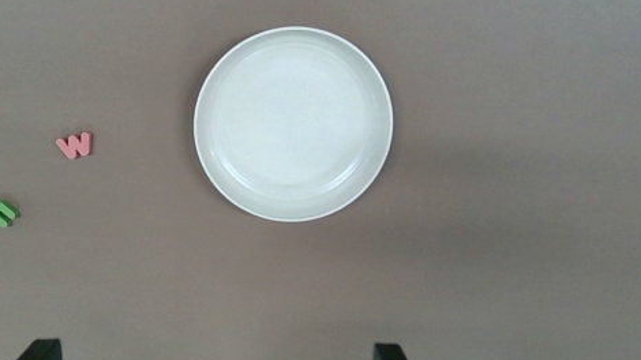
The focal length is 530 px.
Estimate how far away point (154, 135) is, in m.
0.55
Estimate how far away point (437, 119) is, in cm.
54.6
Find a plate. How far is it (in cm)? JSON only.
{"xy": [295, 109], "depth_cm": 53.9}
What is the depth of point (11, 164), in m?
0.56
